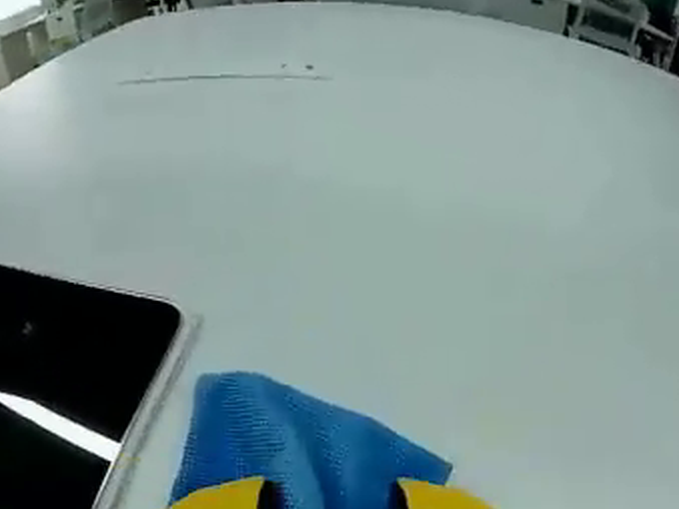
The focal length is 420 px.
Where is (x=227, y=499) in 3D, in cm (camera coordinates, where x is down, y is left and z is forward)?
(5.6, 2.5, 8.3)

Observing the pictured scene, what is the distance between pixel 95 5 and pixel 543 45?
3503 mm

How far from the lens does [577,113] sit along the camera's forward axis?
430 mm

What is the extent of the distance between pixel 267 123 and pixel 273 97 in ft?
0.23

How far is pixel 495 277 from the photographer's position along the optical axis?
217 millimetres

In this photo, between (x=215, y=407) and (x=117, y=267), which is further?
(x=117, y=267)

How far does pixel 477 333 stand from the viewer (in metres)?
0.19

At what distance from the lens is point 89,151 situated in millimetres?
340

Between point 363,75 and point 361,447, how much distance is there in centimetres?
44.2

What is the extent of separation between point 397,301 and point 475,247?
2.60 inches

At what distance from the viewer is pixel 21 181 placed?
1.019ft

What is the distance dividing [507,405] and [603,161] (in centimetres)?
29.9

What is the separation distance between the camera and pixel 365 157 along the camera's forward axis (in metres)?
0.31

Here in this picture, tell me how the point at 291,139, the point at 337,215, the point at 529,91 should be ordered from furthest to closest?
the point at 529,91 → the point at 291,139 → the point at 337,215

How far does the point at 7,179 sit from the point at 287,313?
343 millimetres

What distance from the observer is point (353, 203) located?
0.26 m

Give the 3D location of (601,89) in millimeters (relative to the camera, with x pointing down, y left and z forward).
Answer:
(-268, -415, 535)

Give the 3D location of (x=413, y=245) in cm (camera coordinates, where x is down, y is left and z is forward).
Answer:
(-0.5, -4.2, 23.4)

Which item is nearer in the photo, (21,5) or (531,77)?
(531,77)

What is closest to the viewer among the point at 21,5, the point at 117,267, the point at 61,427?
the point at 61,427

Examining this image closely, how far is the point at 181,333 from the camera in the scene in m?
0.18

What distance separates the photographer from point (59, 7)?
283.4 cm

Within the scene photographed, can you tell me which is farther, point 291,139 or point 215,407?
point 291,139
